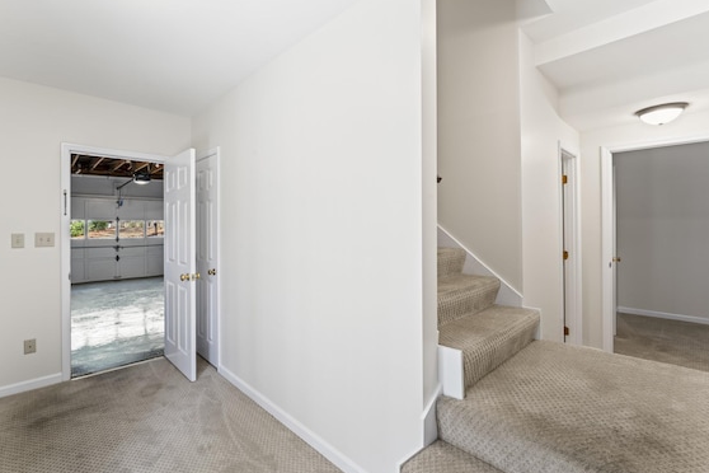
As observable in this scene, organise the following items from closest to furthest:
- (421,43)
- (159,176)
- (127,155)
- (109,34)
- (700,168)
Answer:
1. (421,43)
2. (109,34)
3. (127,155)
4. (700,168)
5. (159,176)

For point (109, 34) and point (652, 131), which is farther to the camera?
point (652, 131)

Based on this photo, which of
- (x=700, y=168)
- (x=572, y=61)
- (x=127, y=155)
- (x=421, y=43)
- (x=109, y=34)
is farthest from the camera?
(x=700, y=168)

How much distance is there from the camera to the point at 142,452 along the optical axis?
2018 mm

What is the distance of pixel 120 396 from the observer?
8.75 ft

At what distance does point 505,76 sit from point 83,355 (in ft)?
15.7

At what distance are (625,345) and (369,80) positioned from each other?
4.41m

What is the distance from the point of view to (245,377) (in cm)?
273

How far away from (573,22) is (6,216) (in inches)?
175

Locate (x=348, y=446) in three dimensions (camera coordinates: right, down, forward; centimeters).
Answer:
(-4, 113, 189)

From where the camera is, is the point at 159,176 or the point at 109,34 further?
the point at 159,176

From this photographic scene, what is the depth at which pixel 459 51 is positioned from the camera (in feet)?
9.20

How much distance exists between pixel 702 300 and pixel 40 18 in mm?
7564

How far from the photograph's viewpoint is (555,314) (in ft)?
9.99

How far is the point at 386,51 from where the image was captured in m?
1.62

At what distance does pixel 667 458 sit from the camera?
1.24 metres

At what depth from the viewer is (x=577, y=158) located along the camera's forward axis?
12.1 ft

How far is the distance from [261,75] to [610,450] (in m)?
2.81

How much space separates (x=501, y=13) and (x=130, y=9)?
8.14 feet

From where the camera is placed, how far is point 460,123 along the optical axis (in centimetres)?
279

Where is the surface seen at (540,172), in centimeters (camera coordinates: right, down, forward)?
(148, -52, 275)

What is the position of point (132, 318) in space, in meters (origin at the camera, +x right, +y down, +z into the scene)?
(-3.36, 1.23, 5.06)

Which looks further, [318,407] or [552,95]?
[552,95]
